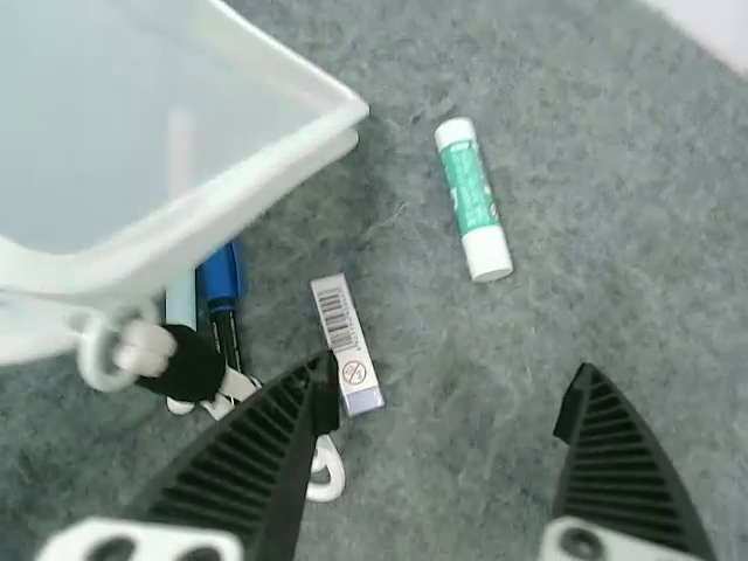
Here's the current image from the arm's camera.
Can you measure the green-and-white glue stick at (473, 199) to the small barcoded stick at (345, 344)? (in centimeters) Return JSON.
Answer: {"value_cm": 9.4}
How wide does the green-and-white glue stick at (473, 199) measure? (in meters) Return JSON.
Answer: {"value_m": 0.019}
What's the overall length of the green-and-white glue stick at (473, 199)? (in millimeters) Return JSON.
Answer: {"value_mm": 85}
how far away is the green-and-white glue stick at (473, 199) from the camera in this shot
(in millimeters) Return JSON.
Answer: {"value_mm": 254}
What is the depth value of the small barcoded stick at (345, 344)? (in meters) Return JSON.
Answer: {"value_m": 0.225}
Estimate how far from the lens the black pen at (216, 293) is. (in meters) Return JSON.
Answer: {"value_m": 0.229}
